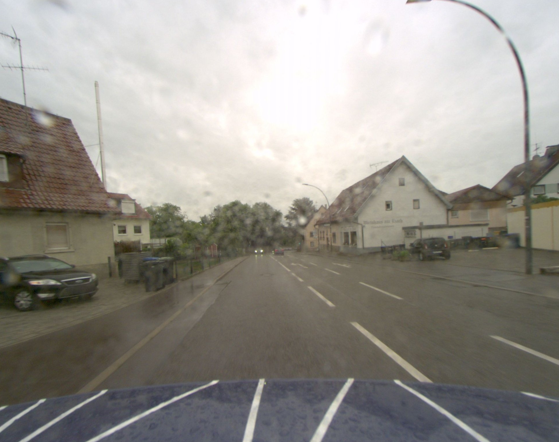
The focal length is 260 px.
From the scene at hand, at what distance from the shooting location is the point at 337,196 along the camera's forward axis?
166 ft

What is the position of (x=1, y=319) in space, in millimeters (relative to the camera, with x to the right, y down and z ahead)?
(-7031, 2476, 5957)

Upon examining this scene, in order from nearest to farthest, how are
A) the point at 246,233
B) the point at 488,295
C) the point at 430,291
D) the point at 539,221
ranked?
the point at 488,295 < the point at 430,291 < the point at 539,221 < the point at 246,233

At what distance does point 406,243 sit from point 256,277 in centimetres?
2217

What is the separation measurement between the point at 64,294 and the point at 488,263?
18.7m

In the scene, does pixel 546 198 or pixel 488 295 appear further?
pixel 546 198

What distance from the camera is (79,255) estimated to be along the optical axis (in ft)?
39.1

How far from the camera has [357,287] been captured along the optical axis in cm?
974

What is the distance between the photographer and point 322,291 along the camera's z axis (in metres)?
9.20

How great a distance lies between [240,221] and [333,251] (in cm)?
4387

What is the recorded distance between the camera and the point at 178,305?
23.0 ft

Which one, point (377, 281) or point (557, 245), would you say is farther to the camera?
point (557, 245)

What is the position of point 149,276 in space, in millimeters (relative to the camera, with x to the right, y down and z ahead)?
(-4461, 1922, 8559)

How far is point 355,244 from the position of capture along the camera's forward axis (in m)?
30.7

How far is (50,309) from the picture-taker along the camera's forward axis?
22.9ft

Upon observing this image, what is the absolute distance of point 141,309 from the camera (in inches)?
263

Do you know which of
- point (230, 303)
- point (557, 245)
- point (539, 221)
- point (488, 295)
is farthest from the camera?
point (539, 221)

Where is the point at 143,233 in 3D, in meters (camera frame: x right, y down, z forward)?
(-17.71, 1.63, 32.86)

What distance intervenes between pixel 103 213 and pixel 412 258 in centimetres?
2011

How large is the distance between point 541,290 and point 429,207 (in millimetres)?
24364

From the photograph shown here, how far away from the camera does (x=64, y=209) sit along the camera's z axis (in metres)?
11.4

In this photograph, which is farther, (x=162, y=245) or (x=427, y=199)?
(x=162, y=245)

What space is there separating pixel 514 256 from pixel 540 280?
8971mm
